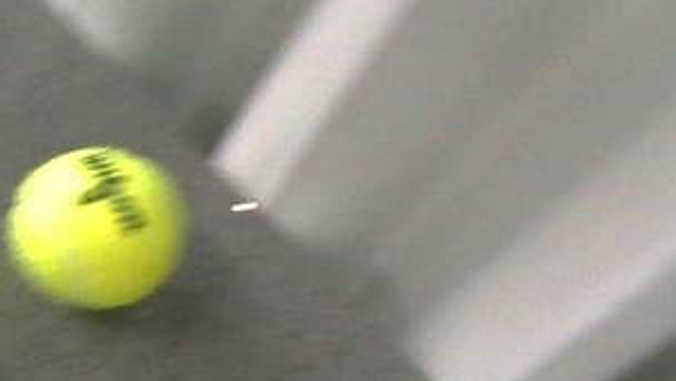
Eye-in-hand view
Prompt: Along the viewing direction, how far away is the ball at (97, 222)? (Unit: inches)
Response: Approx. 14.2 in.

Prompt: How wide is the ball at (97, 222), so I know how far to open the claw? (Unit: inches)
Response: Approx. 2.8 in.

